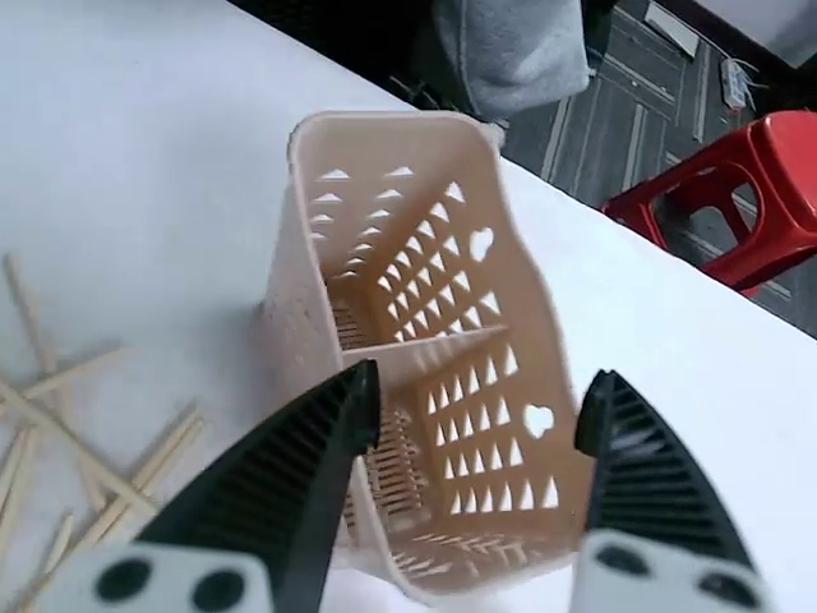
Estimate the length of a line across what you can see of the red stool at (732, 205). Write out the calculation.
Physical span ~ 31.8 cm
Endpoints: (702, 150), (771, 277)
Apparent span = sqrt((771 - 702)**2 + (277 - 150)**2) = 145 px
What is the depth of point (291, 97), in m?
0.379
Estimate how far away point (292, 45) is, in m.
0.394
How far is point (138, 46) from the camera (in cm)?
35.3
